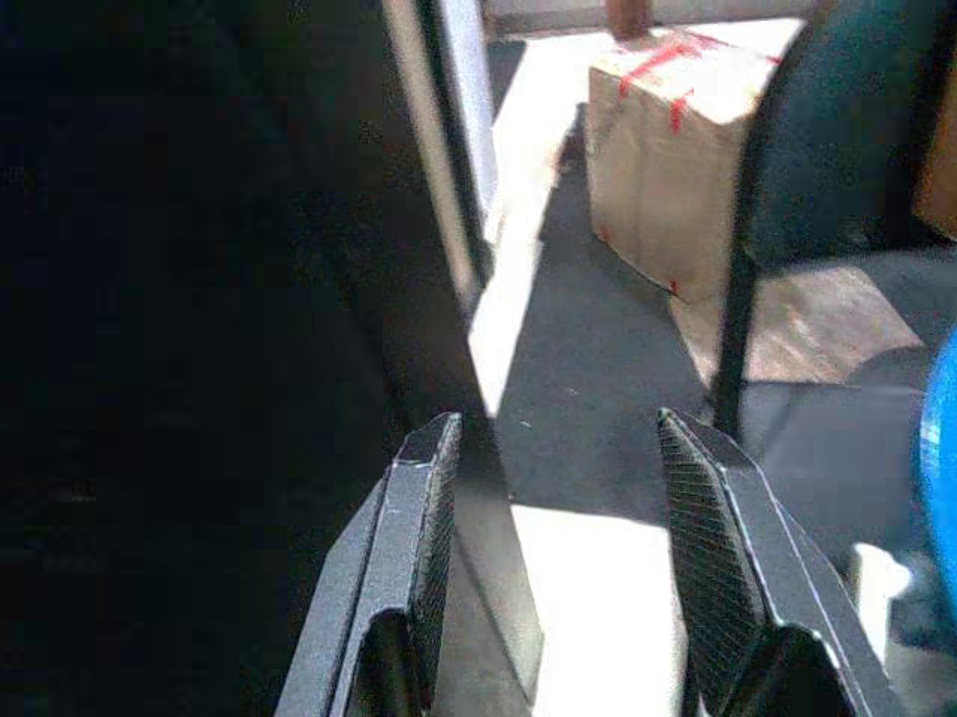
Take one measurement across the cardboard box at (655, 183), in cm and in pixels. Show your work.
Physical size: about 37.5 cm
Endpoints: (636, 267), (690, 34)
Apparent size = sqrt((690 - 636)^2 + (267 - 34)^2) = 239 px
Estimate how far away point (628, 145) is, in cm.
95.3
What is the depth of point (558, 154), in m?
1.362
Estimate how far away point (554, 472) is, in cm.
88.3
